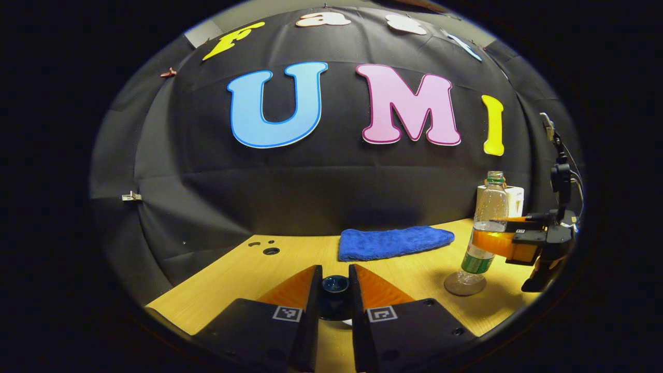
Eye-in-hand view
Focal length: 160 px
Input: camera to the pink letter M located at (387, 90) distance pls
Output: Around 37.7 cm.
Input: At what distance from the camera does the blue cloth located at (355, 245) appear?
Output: Around 45.0 cm.
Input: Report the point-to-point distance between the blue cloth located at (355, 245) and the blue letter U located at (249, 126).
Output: Around 50.4 cm.
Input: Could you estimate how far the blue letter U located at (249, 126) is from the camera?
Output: Around 40.5 cm.
